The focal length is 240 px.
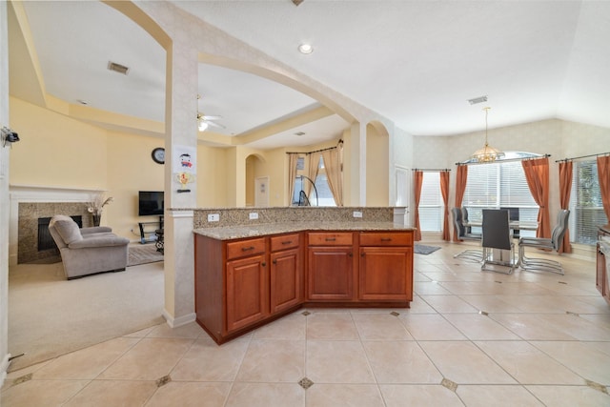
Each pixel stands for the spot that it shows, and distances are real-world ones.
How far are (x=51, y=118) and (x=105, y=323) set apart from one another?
4.65m

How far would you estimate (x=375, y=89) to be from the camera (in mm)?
3713

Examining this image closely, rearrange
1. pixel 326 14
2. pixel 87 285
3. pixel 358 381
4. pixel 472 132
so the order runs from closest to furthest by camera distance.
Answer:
pixel 358 381 < pixel 326 14 < pixel 87 285 < pixel 472 132

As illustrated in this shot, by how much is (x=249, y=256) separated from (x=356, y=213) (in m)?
1.72

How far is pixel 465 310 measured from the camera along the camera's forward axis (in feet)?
8.35

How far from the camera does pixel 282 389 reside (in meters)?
1.48

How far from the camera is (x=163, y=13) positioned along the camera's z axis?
6.79ft

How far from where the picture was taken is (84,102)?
14.9ft

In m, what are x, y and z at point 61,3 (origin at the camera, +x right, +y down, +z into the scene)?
(-2.29, -1.89, 2.23)

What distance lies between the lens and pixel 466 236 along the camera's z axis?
16.1 feet

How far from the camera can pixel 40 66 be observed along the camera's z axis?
3.33 m

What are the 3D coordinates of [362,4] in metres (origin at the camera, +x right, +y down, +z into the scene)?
(0.52, -1.78, 2.12)

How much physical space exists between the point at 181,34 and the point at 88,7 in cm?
100

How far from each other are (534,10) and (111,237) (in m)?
5.93

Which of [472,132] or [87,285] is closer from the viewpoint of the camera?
[87,285]

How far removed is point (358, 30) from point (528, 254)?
19.0ft

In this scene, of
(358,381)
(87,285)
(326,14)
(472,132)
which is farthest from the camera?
(472,132)

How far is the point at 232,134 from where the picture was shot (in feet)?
22.4

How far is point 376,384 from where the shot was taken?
5.00 ft

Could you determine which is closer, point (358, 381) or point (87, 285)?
point (358, 381)

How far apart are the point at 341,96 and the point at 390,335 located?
3.33m

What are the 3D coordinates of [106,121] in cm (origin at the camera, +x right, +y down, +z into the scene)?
(-425, -175, 507)

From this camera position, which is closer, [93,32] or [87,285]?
[93,32]
